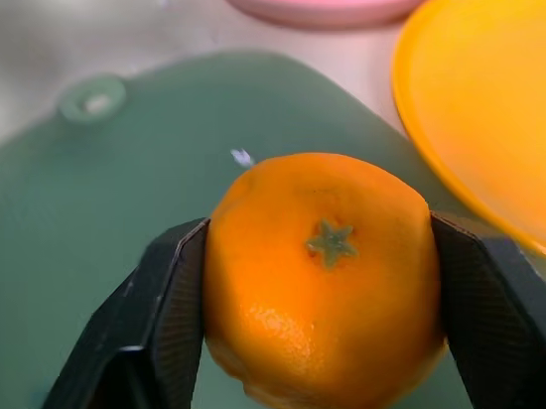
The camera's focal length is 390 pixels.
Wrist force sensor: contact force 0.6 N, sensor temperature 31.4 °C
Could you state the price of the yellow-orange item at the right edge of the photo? The price of that item cannot be determined from the photo.
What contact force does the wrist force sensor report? The wrist force sensor reports a contact force of 0.6 N.
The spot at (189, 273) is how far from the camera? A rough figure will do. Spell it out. Eight centimetres
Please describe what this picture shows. An orange citrus fruit with a small green star-shaped calyx sits between two dark gripper fingers above a green surface, with a yellow-orange item and a pink item partly visible nearby.
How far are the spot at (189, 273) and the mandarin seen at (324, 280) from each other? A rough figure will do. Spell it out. Three centimetres
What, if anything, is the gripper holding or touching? An orange citrus fruit
